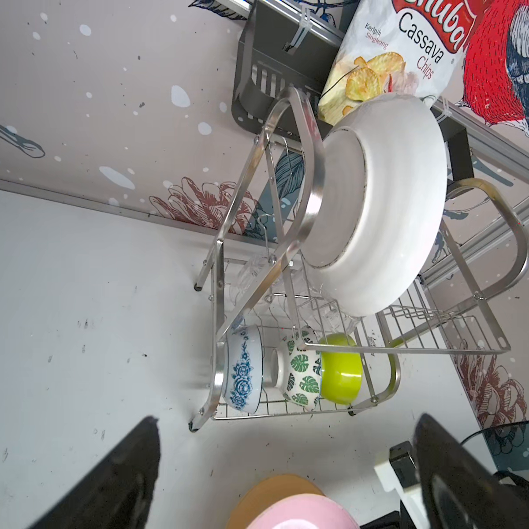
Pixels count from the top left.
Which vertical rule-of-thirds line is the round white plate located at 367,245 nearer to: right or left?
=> right
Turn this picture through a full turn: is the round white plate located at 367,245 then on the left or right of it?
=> right
